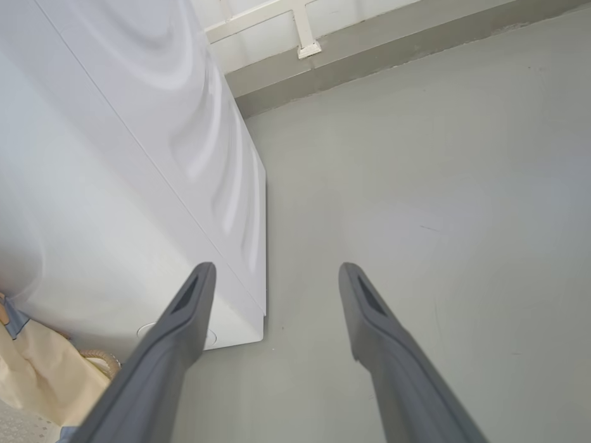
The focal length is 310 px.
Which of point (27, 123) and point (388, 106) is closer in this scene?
point (27, 123)

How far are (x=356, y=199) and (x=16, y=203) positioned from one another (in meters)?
0.465

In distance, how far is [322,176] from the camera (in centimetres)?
61.7

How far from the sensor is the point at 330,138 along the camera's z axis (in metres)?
0.688

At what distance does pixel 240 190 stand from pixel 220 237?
0.127 metres

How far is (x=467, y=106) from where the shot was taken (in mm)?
625

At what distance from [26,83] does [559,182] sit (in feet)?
1.982

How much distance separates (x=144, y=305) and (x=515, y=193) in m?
0.517

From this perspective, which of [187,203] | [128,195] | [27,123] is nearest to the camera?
[27,123]

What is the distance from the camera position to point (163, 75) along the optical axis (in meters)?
0.300

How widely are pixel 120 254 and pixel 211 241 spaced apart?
0.092 metres

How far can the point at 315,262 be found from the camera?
49.3 centimetres

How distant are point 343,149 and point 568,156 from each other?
35.3cm

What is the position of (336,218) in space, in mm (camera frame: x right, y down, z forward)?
(69, -6, 539)

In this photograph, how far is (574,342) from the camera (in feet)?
1.106

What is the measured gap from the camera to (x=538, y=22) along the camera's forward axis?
2.457 ft

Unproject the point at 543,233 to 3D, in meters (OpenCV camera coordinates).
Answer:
(0.317, 0.015, 0.422)

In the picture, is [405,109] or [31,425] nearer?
[31,425]

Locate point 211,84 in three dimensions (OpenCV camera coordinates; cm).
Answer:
(-12.2, -19.9, 43.8)

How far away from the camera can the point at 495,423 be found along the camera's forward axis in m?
0.312

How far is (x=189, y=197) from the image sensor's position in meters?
0.298

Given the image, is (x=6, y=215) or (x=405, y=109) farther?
(x=405, y=109)

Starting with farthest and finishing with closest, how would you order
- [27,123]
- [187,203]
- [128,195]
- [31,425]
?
[31,425], [187,203], [128,195], [27,123]
